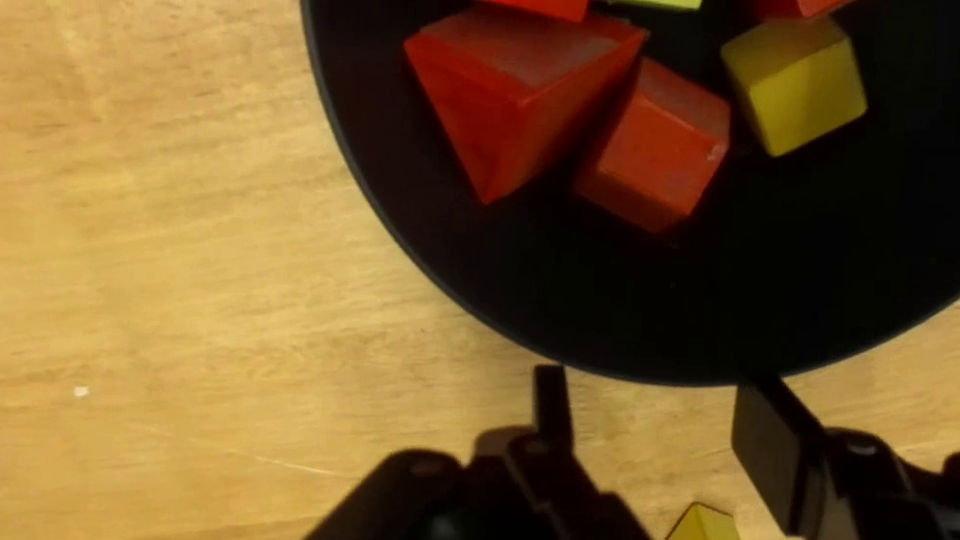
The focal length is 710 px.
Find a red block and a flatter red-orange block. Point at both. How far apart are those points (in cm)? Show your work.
Red block: at (520, 71), depth ≈ 16.1 cm
Flatter red-orange block: at (655, 159), depth ≈ 17.9 cm
Offset across the image ≈ 3.6 cm
Depth offset = 17.9 − 16.1 = 1.8 cm
Straight-line distance = √(offset across the image² + depth offset²) = √(3.6² + 1.8²) = 4.0 cm
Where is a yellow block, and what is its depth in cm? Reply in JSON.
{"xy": [789, 59], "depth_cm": 18.5}
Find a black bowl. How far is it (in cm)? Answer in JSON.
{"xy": [845, 232], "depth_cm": 19.6}
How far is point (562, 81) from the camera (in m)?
0.159
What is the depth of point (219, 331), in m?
0.242
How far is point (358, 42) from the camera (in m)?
0.155
